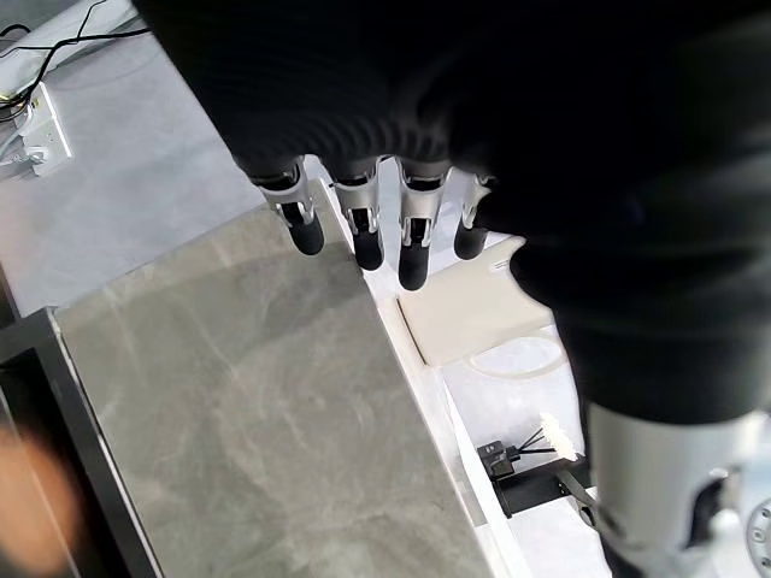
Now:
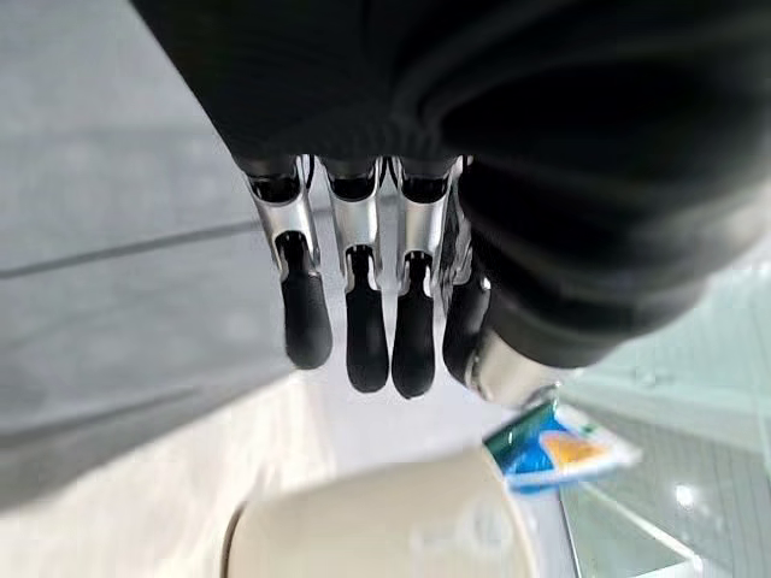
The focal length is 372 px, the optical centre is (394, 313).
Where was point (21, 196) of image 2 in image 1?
[198, 195]
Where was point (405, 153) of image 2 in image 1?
on the gripper
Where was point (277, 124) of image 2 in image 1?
on the gripper
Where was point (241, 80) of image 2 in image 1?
on the gripper
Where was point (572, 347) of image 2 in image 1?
on the gripper
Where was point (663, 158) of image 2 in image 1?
on the gripper
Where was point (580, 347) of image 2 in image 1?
on the gripper
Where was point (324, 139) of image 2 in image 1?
on the gripper
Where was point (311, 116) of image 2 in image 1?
on the gripper
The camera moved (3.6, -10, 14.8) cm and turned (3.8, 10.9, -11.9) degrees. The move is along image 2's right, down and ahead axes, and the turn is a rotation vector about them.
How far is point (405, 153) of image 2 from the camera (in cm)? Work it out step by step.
Same point in image 1: it moves with the camera, so can't triangulate
Depth by eye ~ 7.0 cm
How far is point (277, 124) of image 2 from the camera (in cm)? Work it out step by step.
Same point in image 1: it moves with the camera, so can't triangulate
Depth by eye ~ 7.0 cm
